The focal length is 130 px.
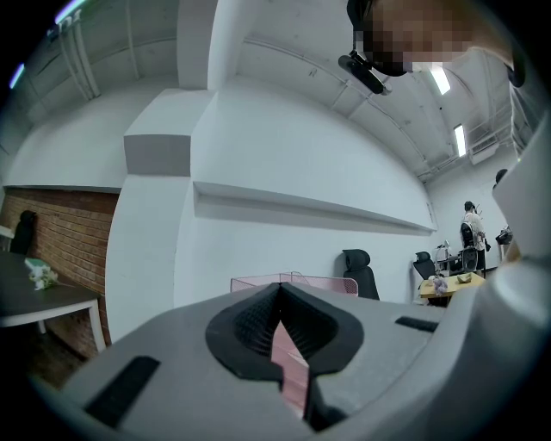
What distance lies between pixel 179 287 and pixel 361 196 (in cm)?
147.9

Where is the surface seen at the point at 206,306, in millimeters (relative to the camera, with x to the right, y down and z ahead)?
(-45, 56, 68)

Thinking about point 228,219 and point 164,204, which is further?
point 228,219

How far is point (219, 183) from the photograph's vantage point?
2.179 feet

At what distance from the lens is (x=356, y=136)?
1516 mm

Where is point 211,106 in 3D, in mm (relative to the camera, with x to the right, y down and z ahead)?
(-420, -725, 631)

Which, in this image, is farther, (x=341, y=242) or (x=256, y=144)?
(x=341, y=242)

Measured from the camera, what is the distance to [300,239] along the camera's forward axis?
912 mm

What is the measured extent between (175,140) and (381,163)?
242.9cm

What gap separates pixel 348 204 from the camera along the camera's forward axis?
980mm

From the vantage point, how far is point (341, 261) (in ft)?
3.235

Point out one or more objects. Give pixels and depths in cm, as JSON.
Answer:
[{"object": "organizer", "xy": [257, 282], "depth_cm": 43.8}]

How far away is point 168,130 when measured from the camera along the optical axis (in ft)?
1.483

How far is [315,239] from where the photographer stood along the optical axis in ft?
3.128

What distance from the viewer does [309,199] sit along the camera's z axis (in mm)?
862

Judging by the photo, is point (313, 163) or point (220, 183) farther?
point (313, 163)

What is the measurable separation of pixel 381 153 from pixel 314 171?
1.859 meters

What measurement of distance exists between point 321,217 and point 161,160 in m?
1.133
